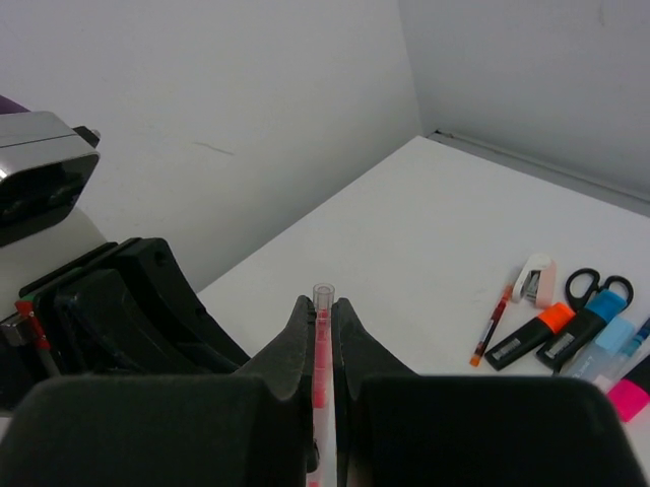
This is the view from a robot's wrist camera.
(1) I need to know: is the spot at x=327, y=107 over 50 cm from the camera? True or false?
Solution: true
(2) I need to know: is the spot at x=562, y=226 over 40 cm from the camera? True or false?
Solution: true
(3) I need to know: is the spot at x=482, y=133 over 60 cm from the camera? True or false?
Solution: true
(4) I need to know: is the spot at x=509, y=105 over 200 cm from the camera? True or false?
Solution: false
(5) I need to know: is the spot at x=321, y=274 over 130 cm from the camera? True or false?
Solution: false
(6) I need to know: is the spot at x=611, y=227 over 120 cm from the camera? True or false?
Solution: false
